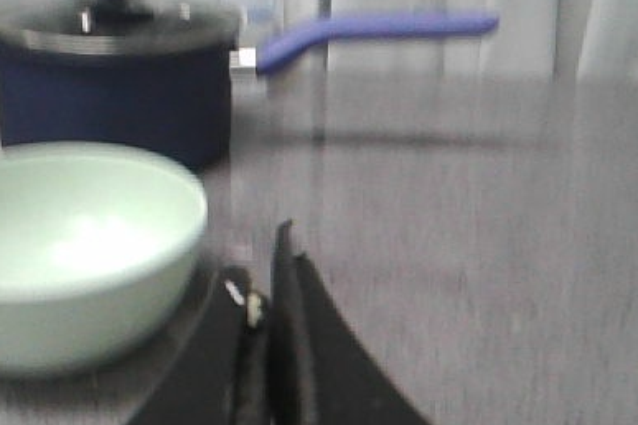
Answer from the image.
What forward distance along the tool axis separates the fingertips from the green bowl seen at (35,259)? About 9.8 inches, forward only.
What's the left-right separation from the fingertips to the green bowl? For the green bowl: 4.4 inches left.
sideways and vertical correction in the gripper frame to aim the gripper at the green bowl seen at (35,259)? It's 4.4 inches left and 5.5 inches down in the gripper's frame.
